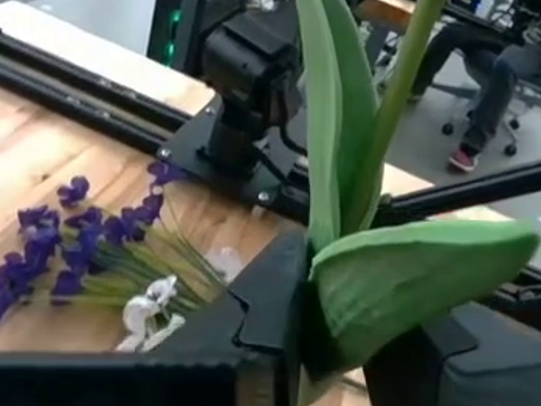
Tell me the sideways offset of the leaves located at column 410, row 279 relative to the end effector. right: 0.3 inches
